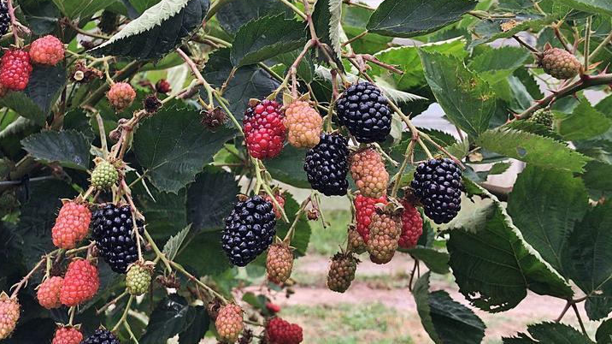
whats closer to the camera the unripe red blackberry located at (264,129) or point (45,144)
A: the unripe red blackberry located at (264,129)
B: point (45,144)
A
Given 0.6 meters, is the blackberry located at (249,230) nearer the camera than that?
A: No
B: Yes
B
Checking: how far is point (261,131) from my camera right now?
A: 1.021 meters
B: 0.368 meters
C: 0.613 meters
B
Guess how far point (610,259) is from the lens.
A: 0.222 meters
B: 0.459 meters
B
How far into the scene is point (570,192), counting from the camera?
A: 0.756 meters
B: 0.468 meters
B
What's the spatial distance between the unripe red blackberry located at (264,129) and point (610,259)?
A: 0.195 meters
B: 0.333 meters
A
